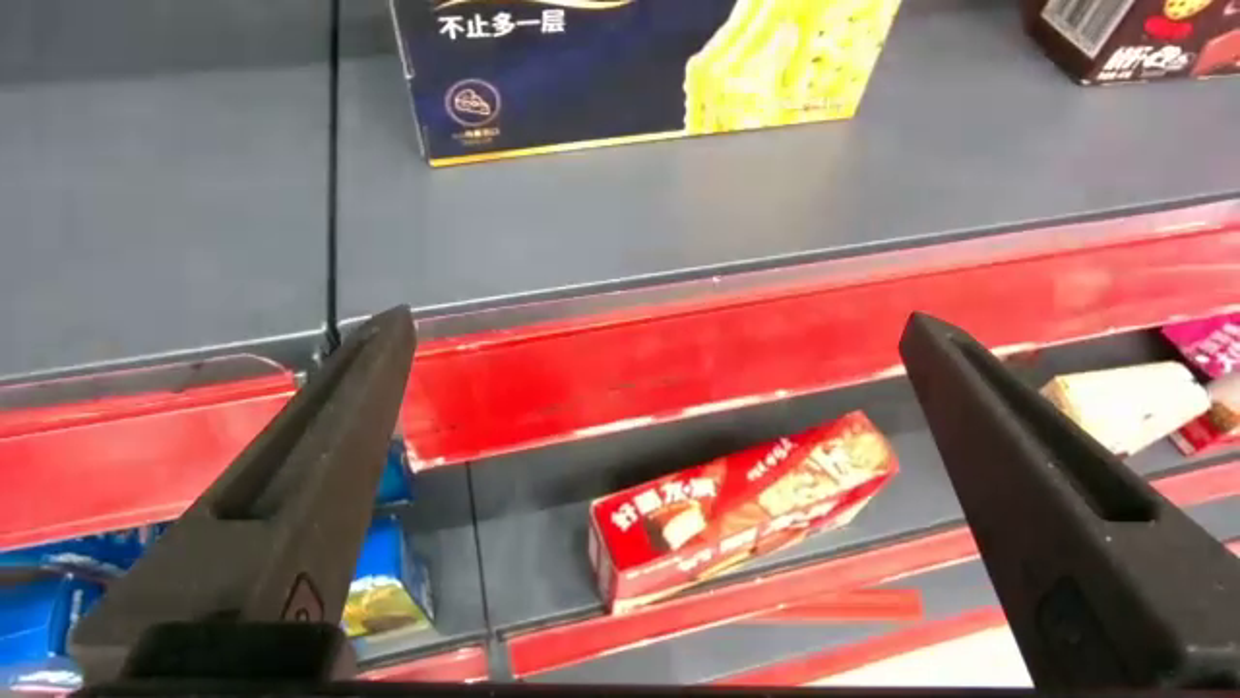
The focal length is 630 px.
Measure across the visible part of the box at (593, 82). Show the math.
Real size: about 16.4 cm
Endpoints: (409, 82), (865, 82)
Size in the image = 865 - 409 = 456 px
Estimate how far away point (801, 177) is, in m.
0.230
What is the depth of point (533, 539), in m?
0.573
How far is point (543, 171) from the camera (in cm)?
22.4
